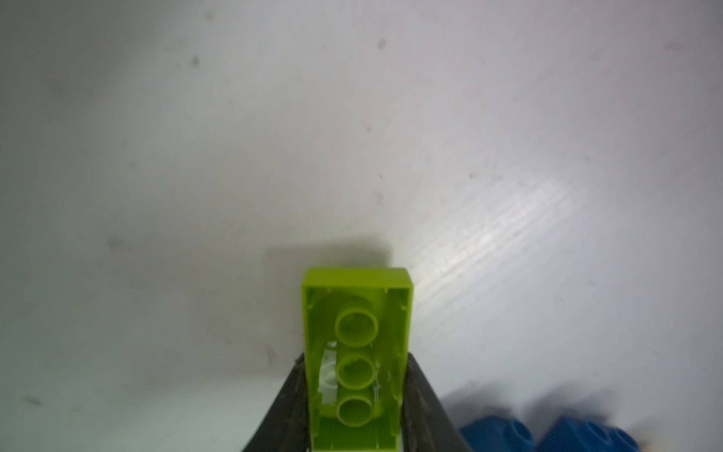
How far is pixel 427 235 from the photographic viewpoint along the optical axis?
8.2cm

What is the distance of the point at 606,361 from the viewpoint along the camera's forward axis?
103 millimetres

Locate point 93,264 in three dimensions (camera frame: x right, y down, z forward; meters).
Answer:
(-0.085, 0.013, 0.081)

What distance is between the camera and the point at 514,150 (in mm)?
73

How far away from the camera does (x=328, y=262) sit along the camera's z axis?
8.5cm

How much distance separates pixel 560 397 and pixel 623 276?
2.26 inches

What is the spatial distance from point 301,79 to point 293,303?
66mm

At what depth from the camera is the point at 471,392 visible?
0.348 feet

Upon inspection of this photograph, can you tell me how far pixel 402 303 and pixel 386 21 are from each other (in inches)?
2.73

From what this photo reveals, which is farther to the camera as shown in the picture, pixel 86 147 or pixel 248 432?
pixel 248 432

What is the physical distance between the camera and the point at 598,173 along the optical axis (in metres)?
0.076

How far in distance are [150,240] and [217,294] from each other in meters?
0.026

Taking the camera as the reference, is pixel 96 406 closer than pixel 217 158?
No

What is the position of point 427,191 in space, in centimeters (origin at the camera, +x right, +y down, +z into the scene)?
(2.1, -0.9, 7.7)

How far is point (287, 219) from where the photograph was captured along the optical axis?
0.079m

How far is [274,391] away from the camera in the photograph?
10.2cm

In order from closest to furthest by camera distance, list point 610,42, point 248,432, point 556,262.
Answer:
point 610,42 < point 556,262 < point 248,432

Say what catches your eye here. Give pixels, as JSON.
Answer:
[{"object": "lime lego brick", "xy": [357, 287]}]
